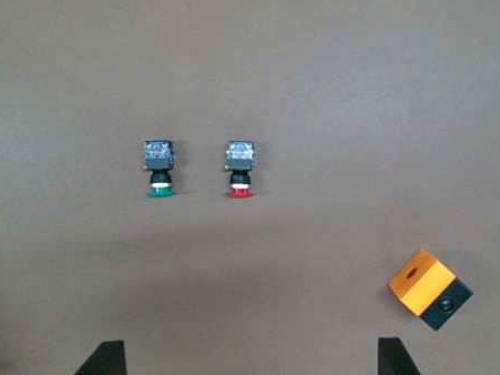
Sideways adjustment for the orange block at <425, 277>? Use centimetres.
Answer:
20.3 cm to the right
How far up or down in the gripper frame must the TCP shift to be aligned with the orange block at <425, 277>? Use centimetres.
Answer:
10.0 cm down
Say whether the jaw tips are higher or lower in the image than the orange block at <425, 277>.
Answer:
lower
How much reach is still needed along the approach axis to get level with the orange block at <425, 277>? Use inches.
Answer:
15.1 in
